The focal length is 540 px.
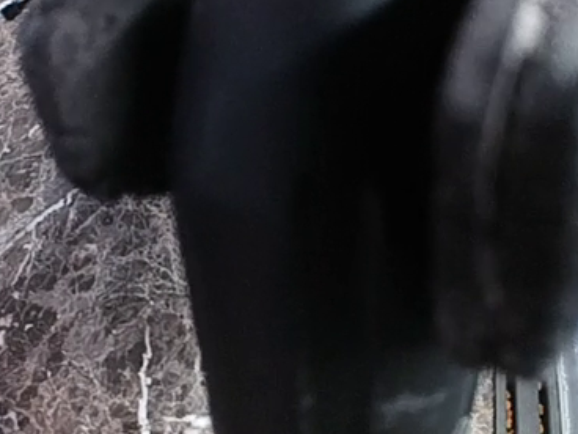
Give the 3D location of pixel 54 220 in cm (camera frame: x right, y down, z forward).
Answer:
(-17.0, 0.4, 36.7)

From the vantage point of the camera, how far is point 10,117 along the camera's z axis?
42.0cm

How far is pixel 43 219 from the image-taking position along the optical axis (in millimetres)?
365

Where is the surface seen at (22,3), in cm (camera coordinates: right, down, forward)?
(-29.6, -22.9, 51.2)

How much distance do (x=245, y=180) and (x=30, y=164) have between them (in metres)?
0.408

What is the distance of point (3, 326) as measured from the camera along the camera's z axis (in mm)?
307

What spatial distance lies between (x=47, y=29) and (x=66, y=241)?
1.168 feet

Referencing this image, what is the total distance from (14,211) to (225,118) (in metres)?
0.378

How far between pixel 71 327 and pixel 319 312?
1.034 feet

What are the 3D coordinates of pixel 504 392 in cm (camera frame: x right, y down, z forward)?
(15.5, 12.8, 35.6)

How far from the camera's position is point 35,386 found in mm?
289

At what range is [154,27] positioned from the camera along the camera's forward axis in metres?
0.040

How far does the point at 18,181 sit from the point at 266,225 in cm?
39.8

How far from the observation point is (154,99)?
0.042 metres

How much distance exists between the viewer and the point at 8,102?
43.0 centimetres

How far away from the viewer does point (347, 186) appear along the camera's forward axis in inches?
1.55

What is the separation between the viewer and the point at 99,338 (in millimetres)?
319
